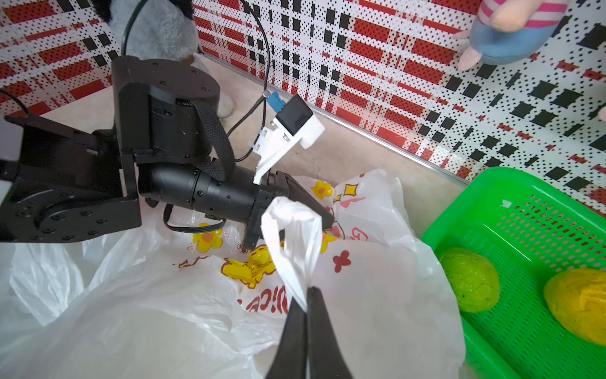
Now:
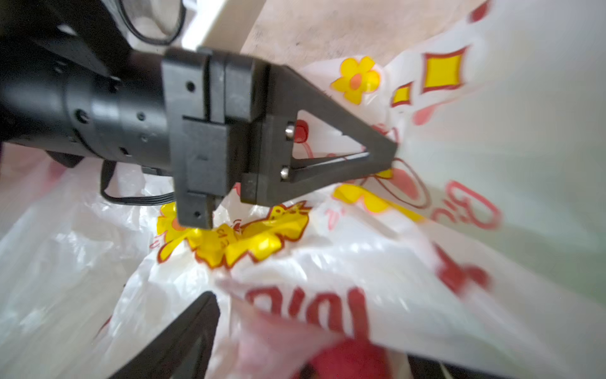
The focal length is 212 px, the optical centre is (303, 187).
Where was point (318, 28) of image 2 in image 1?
[306, 151]
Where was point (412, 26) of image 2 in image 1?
[354, 170]
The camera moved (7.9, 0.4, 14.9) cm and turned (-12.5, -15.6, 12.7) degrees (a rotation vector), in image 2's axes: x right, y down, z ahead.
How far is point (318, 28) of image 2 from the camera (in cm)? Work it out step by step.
Match in image 1: (306, 151)
Lens distortion: small, but non-square pixels can throw off triangulation
Depth by eye ≈ 26.2 cm
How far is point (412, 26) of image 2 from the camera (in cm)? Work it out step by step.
Match in image 1: (354, 170)
Lens distortion: small, but non-square pixels can throw off triangulation
Depth by eye ≈ 22.1 cm
